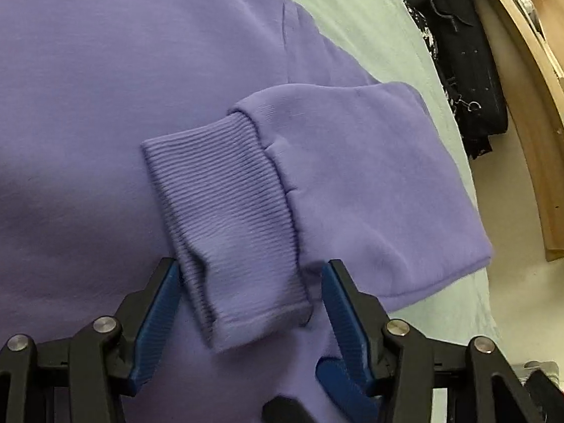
Input: Measure longest side of the ribbed cuff at [228, 210]. Use a full sentence.
Output: The longest measurement of the ribbed cuff at [228, 210] is around 9.0 centimeters.
Input: Let me know the depth of the ribbed cuff at [228, 210]. Use a full sentence.
Output: The scene depth at the ribbed cuff at [228, 210] is 12.5 centimeters.
Input: Looking at this photo, what's the depth of the purple zip sweatshirt at [22, 73]? Use a full sentence.
Output: From the lens, the purple zip sweatshirt at [22, 73] is about 8.4 centimeters away.
Input: what is distance between the ribbed cuff at [228, 210] and the purple zip sweatshirt at [22, 73]
Use a full sentence.
Output: As the crow flies, the ribbed cuff at [228, 210] to the purple zip sweatshirt at [22, 73] is 9.7 centimeters.
